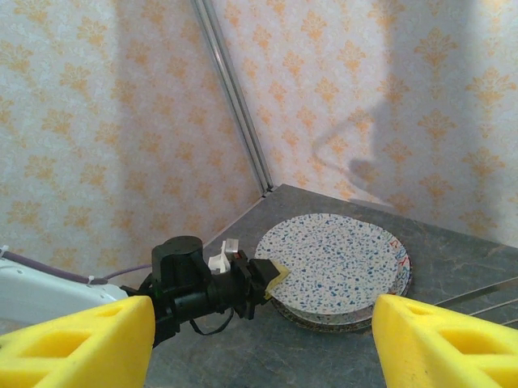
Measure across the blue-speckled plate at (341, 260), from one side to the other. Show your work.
True size ~ 19.7 cm
Edge pixels: (283, 264), (397, 264)
Apparent size = 397 - 283 = 114 px
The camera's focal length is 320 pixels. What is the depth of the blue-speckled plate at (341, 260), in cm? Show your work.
Distance = focal length * true size / apparent size = 320 * 19.7 / 114 = 55.3 cm
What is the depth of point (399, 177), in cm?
63.8
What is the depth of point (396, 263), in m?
0.54
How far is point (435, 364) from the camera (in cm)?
6.2
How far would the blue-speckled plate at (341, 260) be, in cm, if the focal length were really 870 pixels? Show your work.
Distance = focal length * true size / apparent size = 870 * 19.7 / 114 = 150.3 cm
